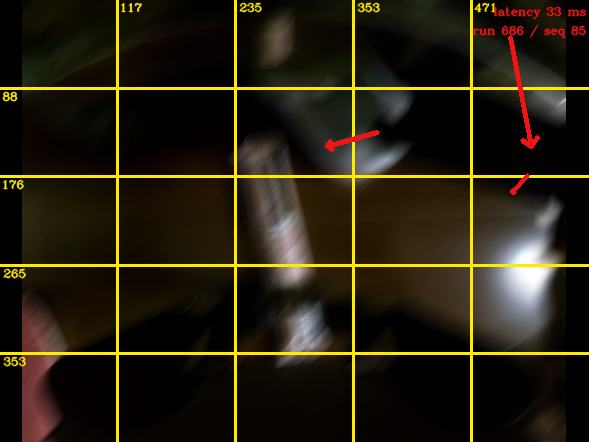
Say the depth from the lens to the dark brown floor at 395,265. Approximately 165 mm.
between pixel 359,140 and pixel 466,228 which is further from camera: Pixel 466,228.
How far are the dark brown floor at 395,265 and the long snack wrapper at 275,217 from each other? Approximately 93 mm.
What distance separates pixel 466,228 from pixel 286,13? Approximately 192 mm.
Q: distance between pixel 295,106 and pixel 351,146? Approximately 42 mm.
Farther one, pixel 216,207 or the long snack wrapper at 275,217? Pixel 216,207.
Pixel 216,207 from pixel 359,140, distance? Approximately 102 mm.
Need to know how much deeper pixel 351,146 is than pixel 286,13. Approximately 77 mm.
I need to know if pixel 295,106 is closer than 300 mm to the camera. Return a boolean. True
